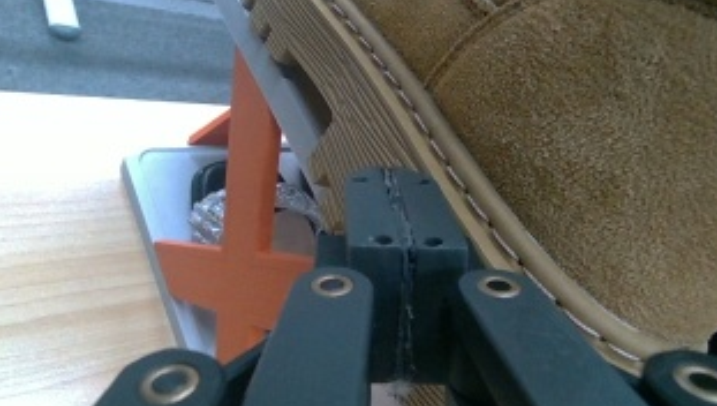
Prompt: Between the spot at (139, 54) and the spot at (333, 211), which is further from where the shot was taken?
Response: The spot at (139, 54)

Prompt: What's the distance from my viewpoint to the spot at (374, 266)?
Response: ~8.7 centimetres

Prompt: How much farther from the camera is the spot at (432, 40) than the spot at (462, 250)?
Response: ~6.7 centimetres

